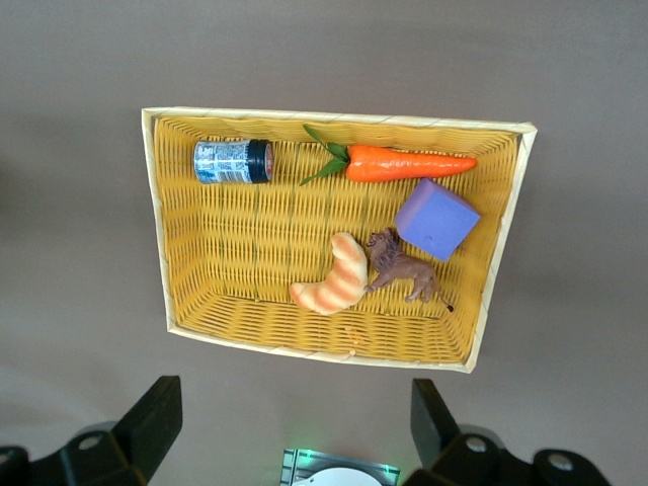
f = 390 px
How far back from the lens is the spot at pixel 193,367? I need it in meters. Leave out the unit.
0.602
Is the spot at pixel 608,320 farther from the camera than the spot at pixel 268,113? (yes/no)
yes
In this picture, how far from the camera is the spot at pixel 38,254? I need it in meters. Leave out the unit.
0.553
How much farther into the scene does the spot at pixel 208,83 lie than the spot at pixel 314,118? I need it in meters. Leave out the unit.
0.062
what is distance of the spot at pixel 82,146 to the camera
I need it in meters. Leave out the unit.
0.487
how far away is the spot at pixel 193,367 from the spot at pixel 314,118
I need it in meters. Leave out the unit.
0.427
Please determine how far apart the spot at pixel 608,320 and the spot at pixel 82,146 are. I need it in meters. Leave out the unit.
0.701
